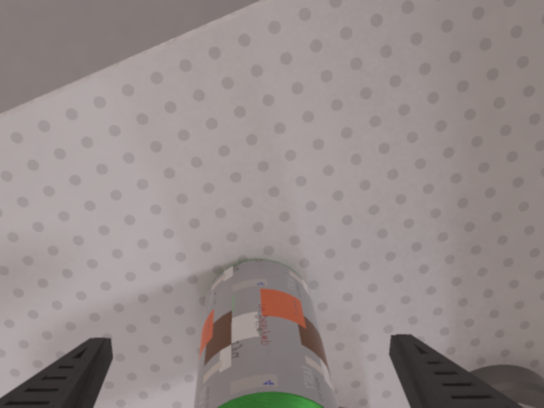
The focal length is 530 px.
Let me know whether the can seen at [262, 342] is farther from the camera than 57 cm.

No.

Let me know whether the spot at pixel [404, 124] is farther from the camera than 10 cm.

Yes.

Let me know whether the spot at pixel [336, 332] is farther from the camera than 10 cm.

Yes.

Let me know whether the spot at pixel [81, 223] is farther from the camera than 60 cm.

No.

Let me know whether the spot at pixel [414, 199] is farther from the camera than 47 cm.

No.

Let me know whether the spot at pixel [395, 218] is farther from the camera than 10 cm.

Yes.

